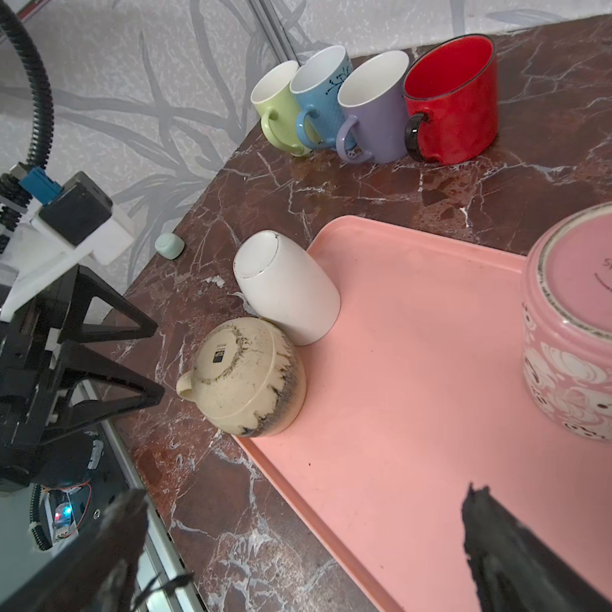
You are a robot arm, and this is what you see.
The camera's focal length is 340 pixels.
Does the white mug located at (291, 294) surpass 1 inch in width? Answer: Yes.
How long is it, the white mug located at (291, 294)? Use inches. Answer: 4.7 inches.
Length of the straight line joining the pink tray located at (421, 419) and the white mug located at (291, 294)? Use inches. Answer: 5.9 inches.
